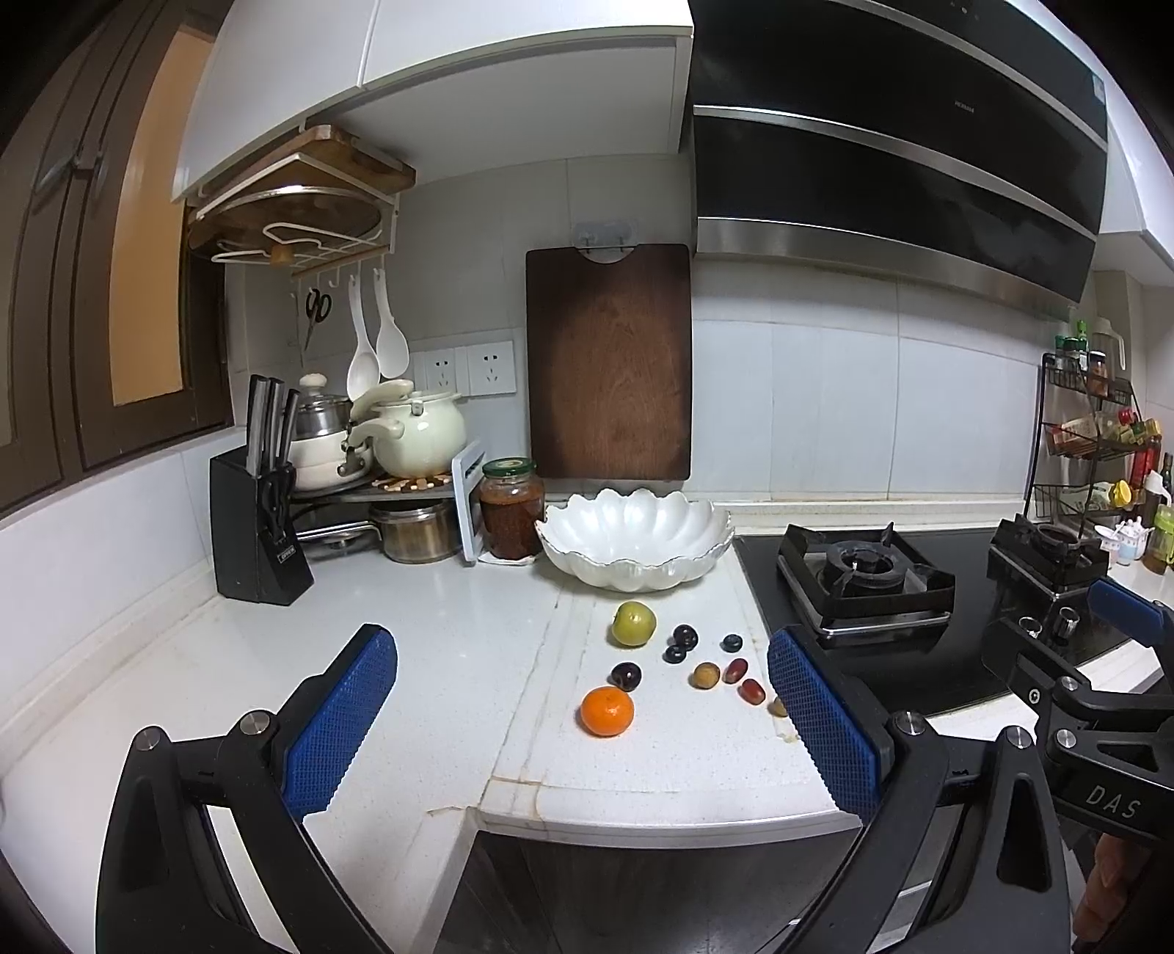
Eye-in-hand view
The real-world width of the dark wooden cutting board at (609, 332) is close to 10.5 inches.
Out of the orange at (605, 710) and the yellow-green fruit at (633, 624), the one further from the camera is the yellow-green fruit.
Seen from the camera, the dark wooden cutting board at (609, 332) lies at a depth of 27.1 inches.
